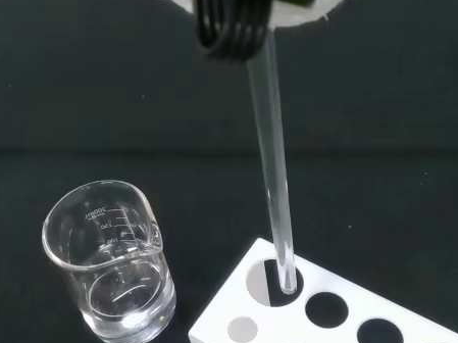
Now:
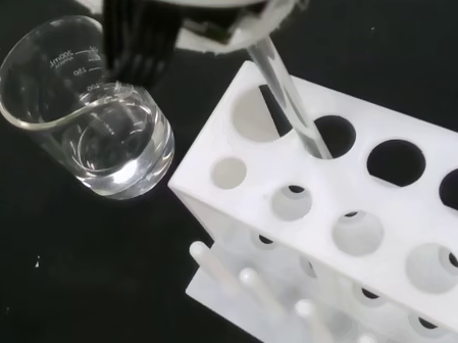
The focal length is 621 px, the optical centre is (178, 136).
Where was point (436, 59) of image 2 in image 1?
[401, 260]
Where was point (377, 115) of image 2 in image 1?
[366, 297]
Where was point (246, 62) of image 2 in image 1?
[258, 240]
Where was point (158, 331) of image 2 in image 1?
out of view
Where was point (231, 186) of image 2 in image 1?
[243, 340]
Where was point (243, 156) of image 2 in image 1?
[254, 316]
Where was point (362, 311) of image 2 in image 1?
out of view
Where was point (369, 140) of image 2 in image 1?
[359, 316]
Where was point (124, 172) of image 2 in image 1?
[133, 320]
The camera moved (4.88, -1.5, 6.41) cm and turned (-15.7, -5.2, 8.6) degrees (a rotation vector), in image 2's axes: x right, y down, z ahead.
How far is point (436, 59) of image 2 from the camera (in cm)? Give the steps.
Match in image 1: (401, 260)
Lens distortion: small
Corrected for the turn = (401, 260) rotated by (15.7, 5.2, -8.6) degrees = (468, 50)
Shift in x = 468 − 436 = 32 px
Pixels from centre = 468 − 178 = 290 px
Depth = (focal length × move right − pixels from centre × move ahead) / shift = (621 × 4.88 − 290 × 6.41) / 32 = (3030.48 − 1858.9) / 32 = 1171.58 / 32 = 36.6 cm
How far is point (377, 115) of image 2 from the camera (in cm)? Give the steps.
Match in image 1: (366, 297)
Lens distortion: small
Corrected for the turn = (366, 297) rotated by (15.7, 5.2, -8.6) degrees = (433, 92)
Shift in x = 433 − 377 = 56 px
Pixels from centre = 433 − 178 = 255 px
Depth = (focal length × move right − pixels from centre × move ahead) / shift = (621 × 4.88 − 255 × 6.41) / 56 = (3030.48 − 1634.55) / 56 = 1395.93 / 56 = 24.9 cm
